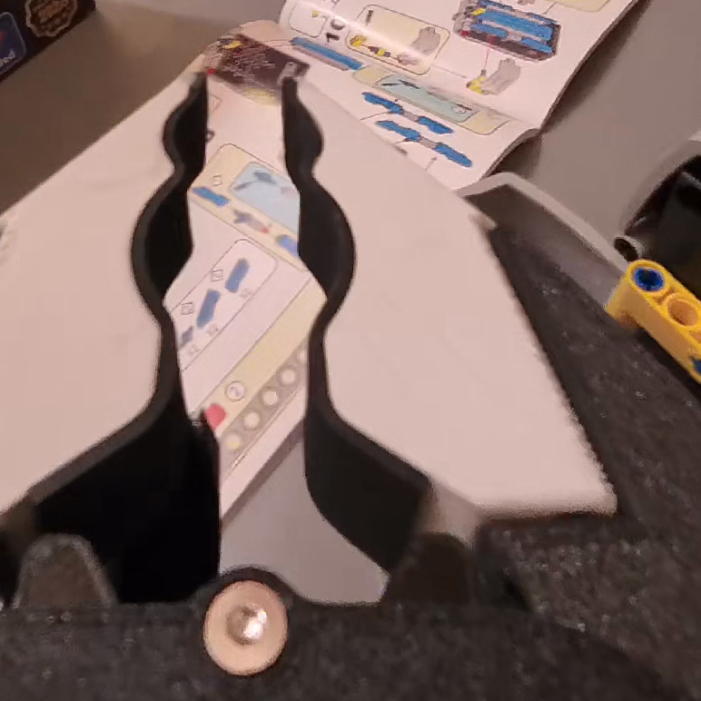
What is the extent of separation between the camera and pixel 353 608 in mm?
60

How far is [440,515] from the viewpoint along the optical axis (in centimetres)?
7.3

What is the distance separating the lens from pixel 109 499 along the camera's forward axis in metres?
0.072

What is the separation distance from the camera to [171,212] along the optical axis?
9.7 centimetres
